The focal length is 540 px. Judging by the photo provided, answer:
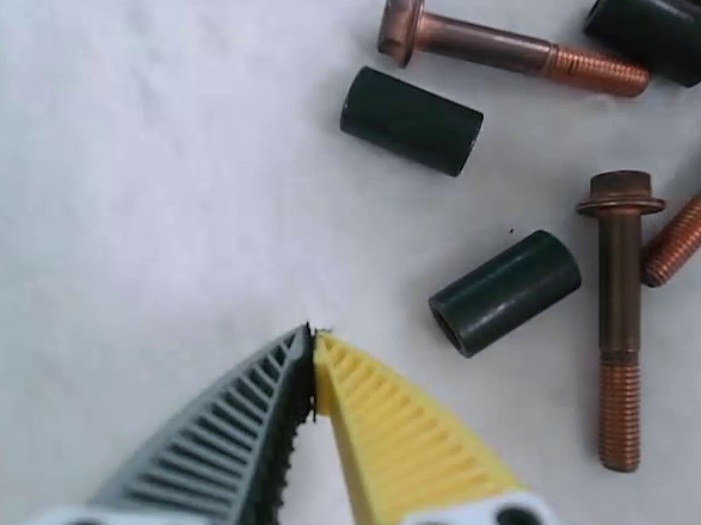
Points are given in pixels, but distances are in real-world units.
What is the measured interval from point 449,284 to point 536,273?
0.03m

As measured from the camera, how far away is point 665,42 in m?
0.14

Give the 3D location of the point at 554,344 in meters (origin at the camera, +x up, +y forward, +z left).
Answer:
(-0.023, 0.151, -0.057)

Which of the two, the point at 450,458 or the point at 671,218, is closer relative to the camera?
the point at 450,458

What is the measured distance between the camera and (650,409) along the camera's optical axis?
0.15 metres

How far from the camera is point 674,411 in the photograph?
0.486 feet

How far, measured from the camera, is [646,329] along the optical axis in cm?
15.2

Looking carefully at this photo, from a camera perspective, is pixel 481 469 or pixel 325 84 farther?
pixel 325 84

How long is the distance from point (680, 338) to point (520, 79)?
0.283ft

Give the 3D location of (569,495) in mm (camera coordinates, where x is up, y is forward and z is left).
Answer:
(-63, 146, -59)

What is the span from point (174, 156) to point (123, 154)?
17mm

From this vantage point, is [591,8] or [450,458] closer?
[450,458]

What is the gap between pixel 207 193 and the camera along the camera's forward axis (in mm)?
165

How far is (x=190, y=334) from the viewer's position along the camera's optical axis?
0.16m

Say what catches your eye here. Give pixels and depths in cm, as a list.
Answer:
- sleeve (505,294): 13.7 cm
- bolt (619,314): 13.9 cm

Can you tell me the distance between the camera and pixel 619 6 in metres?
0.14

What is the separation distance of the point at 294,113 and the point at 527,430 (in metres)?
0.11

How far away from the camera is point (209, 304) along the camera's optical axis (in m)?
0.16
